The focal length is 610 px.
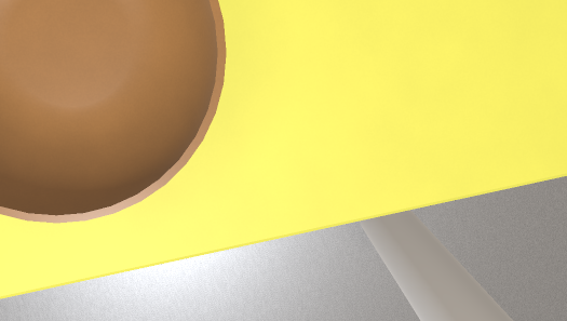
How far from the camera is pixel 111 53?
23.6 centimetres

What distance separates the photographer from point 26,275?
260 millimetres

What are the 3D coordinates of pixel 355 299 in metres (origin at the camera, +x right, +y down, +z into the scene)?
(0.139, 0.270, 1.201)

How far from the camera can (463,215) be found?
1.18 m

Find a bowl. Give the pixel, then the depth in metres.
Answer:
(44, 45), 0.233 metres

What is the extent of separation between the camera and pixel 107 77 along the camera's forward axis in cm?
23.8

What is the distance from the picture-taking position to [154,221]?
0.851 ft

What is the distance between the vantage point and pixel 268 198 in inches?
10.30

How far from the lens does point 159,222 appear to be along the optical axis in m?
0.26

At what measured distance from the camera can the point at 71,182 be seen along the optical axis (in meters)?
0.23

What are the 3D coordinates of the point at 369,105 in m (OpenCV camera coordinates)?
(0.036, -0.023, 0.256)

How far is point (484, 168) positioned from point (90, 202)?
16.5 cm
